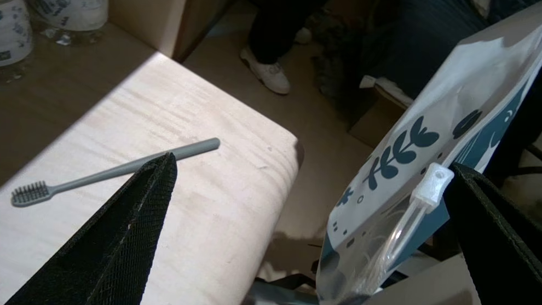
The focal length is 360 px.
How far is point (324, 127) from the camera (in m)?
1.637
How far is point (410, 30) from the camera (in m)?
1.233
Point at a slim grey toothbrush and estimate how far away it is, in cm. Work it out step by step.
Position in the image: (112, 170)
Edge pixels: (11, 200), (217, 138)
Size in pixels = √((217 - 11)² + (200 - 138)²) = 215 px
True size ≈ 17.8 cm
Depth = focal length · true size / size in pixels = 360 · 17.8 / 215 = 29.8 cm
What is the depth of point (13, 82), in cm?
31.0
